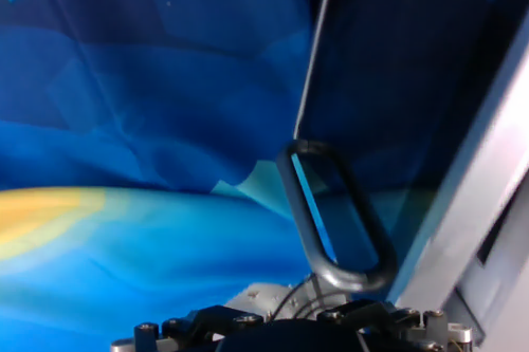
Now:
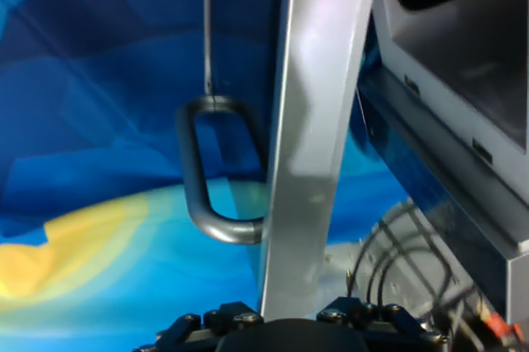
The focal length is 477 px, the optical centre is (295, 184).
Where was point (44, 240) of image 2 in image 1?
out of view
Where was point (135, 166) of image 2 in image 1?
[104, 160]
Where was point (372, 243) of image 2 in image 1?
[299, 290]
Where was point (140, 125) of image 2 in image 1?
[125, 124]
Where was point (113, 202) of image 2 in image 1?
[70, 189]
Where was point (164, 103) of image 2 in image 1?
[156, 111]
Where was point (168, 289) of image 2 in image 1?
[89, 286]
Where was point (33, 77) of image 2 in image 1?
[35, 48]
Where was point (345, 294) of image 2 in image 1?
hidden
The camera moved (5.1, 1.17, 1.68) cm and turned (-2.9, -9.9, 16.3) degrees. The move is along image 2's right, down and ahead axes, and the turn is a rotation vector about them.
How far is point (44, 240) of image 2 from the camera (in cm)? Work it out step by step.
Same point in image 1: out of view, so can't triangulate
Depth by eye: about 44.0 cm
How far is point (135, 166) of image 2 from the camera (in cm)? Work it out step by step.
Same point in image 1: (104, 160)
Lens distortion: small
Corrected for the turn = (104, 160) rotated by (2.9, 9.9, -16.3) degrees = (191, 178)
Disparity in x = 191 - 135 = 56 px
Pixels from centre = 191 - 295 = -104 px
Depth = (focal length * move right - pixels from centre * move ahead) / disparity = (477 * 5.1 - (-104) * 1.68) / 56 = (2432.7 - (-174.72)) / 56 = 2607.42 / 56 = 46.6 cm
